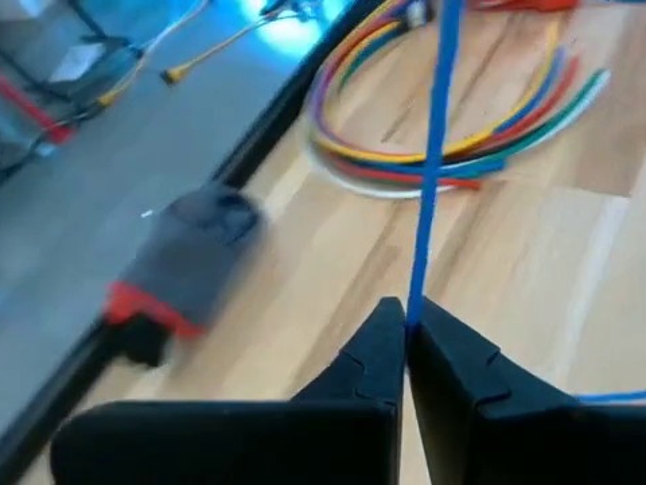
**Question:** What distance separates pixel (112, 325) from pixel (380, 182)?
1. 8.4 in
2. 4.1 in
3. 17.1 in
4. 35.0 in
**Answer:** 1. 8.4 in

**Question:** Please estimate how far pixel (6, 33) lies from pixel (62, 117).
1. 45.5 in
2. 26.7 in
**Answer:** 1. 45.5 in

**Question:** Camera-to-pixel (6, 33) range?
1. 542.8 in
2. 1087.5 in
3. 270.9 in
4. 135.2 in
**Answer:** 4. 135.2 in

**Question:** Is pixel (112, 325) at less than 9 in from the camera?
1. No
2. Yes
**Answer:** 1. No

**Question:** how far is it pixel (619, 76) to pixel (211, 340)
1. 9.4 in
2. 13.5 in
**Answer:** 2. 13.5 in

**Question:** what depth is pixel (62, 117) at
1. 115.0 in
2. 35.4 in
3. 63.8 in
**Answer:** 1. 115.0 in

**Question:** I'd like the distance from the camera to pixel (125, 59).
1. 126.0 in
2. 207.3 in
3. 76.6 in
**Answer:** 1. 126.0 in

